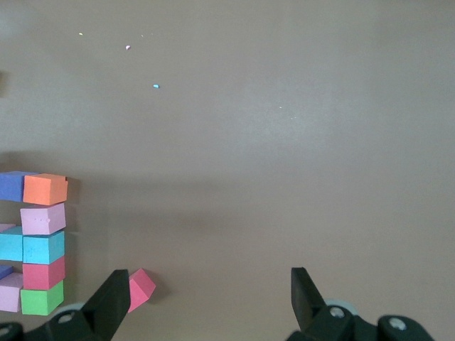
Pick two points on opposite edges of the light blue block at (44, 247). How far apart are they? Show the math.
Physical size ≈ 6.5 cm
Opposite edges: (44, 235), (44, 263)
Size in pixels = 263 − 235 = 28 px
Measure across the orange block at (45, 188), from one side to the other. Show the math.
Physical size ≈ 6.7 cm
Opposite edges: (44, 205), (46, 174)
Size in pixels = √((46 − 44)² + (205 − 174)²) = 31 px
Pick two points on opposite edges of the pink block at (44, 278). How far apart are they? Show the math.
Physical size ≈ 5.8 cm
Opposite edges: (43, 264), (45, 289)
Size in pixels = √((45 − 43)² + (289 − 264)²) = 25 px
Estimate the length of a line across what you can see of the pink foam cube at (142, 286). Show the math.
Physical size ≈ 7.8 cm
Opposite edges: (141, 304), (143, 269)
Size in pixels = √((143 − 141)² + (304 − 269)²) = 35 px
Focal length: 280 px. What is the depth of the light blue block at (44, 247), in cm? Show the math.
Depth = focal length × physical size ÷ size in pixels = 280 × 6.5 ÷ 28 = 65.0 cm
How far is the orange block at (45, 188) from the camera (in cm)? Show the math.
Depth = focal length × physical size ÷ size in pixels = 280 × 6.7 ÷ 31 = 60.5 cm
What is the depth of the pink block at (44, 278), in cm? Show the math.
Depth = focal length × physical size ÷ size in pixels = 280 × 5.8 ÷ 25 = 65.0 cm
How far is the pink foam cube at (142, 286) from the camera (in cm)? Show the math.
Depth = focal length × physical size ÷ size in pixels = 280 × 7.8 ÷ 35 = 62.4 cm
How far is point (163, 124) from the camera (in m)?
0.634
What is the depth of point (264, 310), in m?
0.671
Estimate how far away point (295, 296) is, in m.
0.150
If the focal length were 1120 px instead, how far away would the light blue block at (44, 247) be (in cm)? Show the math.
Depth = focal length × physical size ÷ size in pixels = 1120 × 6.5 ÷ 28 = 260.0 cm
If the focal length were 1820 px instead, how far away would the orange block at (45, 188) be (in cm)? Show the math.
Depth = focal length × physical size ÷ size in pixels = 1820 × 6.7 ÷ 31 = 393.4 cm
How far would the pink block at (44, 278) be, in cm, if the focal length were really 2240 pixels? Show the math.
Depth = focal length × physical size ÷ size in pixels = 2240 × 5.8 ÷ 25 = 519.7 cm
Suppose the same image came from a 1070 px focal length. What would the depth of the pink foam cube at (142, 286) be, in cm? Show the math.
Depth = focal length × physical size ÷ size in pixels = 1070 × 7.8 ÷ 35 = 238.5 cm
